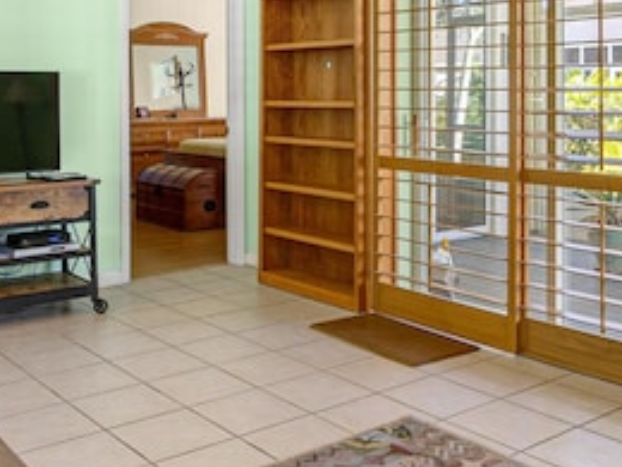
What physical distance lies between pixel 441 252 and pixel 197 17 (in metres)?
6.43

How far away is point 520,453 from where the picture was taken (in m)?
3.11

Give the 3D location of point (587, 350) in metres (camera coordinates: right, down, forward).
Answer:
(1.25, 0.53, 3.89)

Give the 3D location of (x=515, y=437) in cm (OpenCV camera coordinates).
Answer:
(77, 76, 326)

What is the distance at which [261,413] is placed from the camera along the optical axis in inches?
141

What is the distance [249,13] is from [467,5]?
2434 millimetres

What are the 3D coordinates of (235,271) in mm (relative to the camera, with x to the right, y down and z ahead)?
(-522, 266, 6421)

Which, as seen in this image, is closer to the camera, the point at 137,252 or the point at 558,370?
the point at 558,370

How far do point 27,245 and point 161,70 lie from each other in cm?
519

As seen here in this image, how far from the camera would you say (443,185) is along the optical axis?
4649 millimetres

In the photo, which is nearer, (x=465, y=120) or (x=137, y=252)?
(x=465, y=120)

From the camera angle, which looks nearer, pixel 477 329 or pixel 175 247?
pixel 477 329

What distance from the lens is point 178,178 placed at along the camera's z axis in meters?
8.30

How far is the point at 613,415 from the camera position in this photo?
3.42 meters

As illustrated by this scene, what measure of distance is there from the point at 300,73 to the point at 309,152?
0.54 metres

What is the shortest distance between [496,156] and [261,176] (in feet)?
6.46

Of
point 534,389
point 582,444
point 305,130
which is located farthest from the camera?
point 305,130

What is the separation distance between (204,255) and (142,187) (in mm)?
2233

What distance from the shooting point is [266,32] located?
228 inches

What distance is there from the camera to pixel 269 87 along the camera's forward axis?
19.1 ft

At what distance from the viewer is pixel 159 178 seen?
859cm

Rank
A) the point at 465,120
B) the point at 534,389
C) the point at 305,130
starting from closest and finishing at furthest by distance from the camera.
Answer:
the point at 534,389, the point at 465,120, the point at 305,130

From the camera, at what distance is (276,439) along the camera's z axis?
332cm
